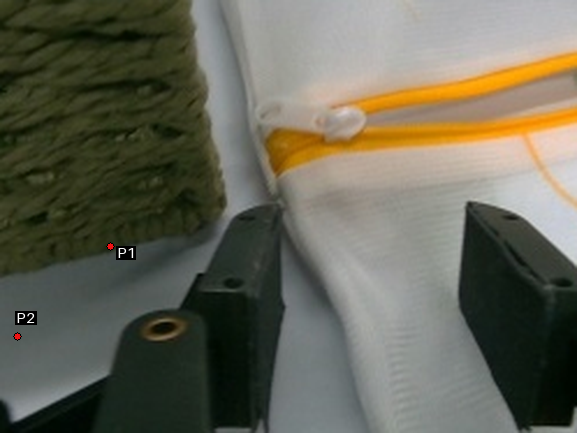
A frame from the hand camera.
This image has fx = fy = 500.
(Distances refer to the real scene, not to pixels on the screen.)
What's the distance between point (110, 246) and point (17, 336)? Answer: 2.5 cm
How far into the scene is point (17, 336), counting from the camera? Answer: 10.5 cm
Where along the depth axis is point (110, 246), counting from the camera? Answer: 11.1 cm
